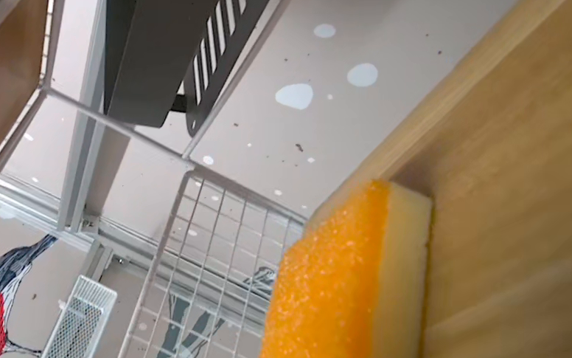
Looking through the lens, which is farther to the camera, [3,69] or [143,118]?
[143,118]

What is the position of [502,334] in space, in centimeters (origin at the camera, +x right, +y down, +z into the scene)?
(4.6, 3.3, 12.9)

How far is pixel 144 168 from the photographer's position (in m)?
0.597

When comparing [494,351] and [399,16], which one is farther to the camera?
[399,16]

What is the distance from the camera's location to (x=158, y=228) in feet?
2.245

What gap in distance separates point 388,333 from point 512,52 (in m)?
0.089

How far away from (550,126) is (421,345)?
0.205 ft

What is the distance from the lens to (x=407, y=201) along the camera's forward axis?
0.178 meters

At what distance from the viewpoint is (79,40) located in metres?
0.470

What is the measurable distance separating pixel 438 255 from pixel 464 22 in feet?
0.949

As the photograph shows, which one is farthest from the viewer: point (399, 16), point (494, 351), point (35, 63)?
point (399, 16)

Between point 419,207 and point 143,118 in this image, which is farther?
point 143,118

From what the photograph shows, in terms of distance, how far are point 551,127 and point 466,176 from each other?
0.095 ft

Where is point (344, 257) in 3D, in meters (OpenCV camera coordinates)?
(0.016, 0.024, 0.169)

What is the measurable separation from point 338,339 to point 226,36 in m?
0.179

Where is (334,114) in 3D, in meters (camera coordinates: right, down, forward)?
(0.037, -0.055, 0.493)

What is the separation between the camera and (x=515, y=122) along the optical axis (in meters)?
0.160

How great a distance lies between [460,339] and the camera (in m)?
0.141

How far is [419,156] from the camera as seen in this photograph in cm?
20.2

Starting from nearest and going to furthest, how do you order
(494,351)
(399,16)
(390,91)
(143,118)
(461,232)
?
(494,351), (461,232), (143,118), (399,16), (390,91)

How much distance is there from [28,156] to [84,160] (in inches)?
5.58

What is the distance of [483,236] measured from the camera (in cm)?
15.1

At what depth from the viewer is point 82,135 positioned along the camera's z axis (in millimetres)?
495
